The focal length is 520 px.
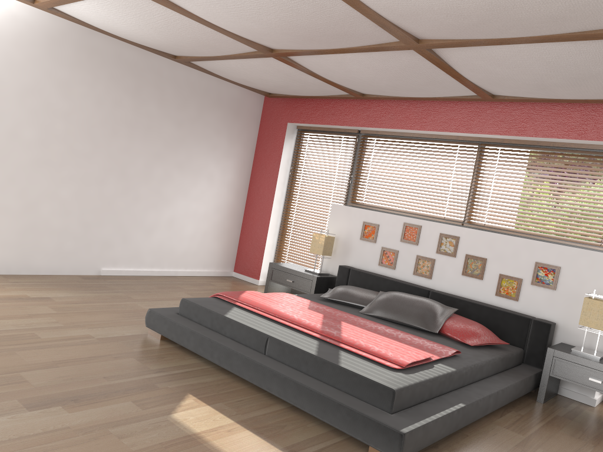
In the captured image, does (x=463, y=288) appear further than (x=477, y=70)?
Yes

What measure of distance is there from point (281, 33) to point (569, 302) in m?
3.12

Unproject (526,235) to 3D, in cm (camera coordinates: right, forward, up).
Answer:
(206, 478, -8)

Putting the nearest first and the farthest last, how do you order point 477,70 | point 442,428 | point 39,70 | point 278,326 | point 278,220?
point 442,428, point 278,326, point 477,70, point 39,70, point 278,220

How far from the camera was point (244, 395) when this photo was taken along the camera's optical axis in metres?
3.05

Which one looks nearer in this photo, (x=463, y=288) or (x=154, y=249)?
(x=463, y=288)

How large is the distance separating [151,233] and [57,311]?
2036 mm

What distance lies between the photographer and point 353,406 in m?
2.69

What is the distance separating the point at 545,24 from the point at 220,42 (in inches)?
101

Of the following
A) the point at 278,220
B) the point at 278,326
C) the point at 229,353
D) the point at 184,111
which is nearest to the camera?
the point at 229,353

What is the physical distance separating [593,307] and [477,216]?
57.9 inches

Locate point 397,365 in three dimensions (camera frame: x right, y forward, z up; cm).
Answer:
(56, 305, -82)

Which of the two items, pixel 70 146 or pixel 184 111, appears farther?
pixel 184 111

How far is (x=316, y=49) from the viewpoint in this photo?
4.12m

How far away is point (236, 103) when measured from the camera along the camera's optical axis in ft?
21.5

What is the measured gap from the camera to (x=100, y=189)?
5.41 m

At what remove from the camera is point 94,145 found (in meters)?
5.28

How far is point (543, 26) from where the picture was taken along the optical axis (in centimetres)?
285

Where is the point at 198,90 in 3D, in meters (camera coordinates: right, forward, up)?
(-1.20, 6.10, 1.58)

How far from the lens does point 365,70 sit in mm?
4343

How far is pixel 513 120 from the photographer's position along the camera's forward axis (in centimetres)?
478

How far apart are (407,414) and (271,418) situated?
719mm

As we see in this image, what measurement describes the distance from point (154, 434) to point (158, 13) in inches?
117
